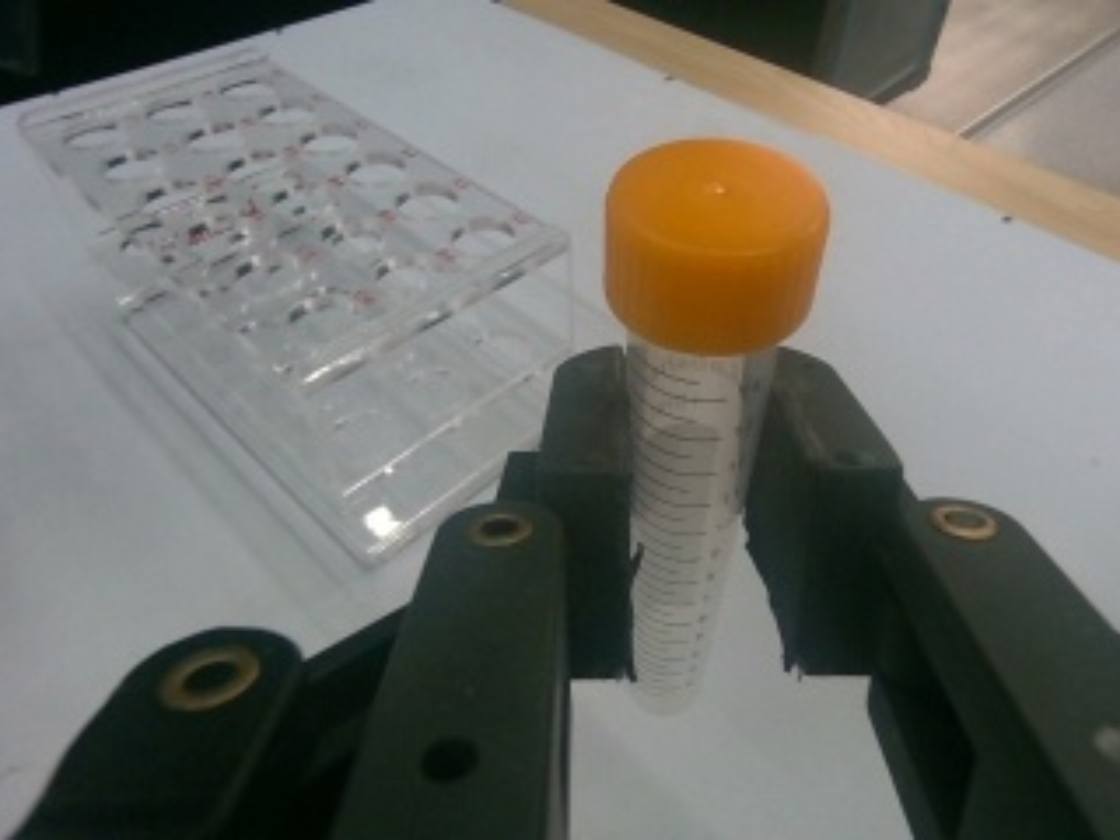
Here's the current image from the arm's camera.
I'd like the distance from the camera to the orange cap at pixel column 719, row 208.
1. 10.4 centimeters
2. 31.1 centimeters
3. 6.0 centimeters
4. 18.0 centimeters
3
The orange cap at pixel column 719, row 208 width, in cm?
1.7 centimeters.
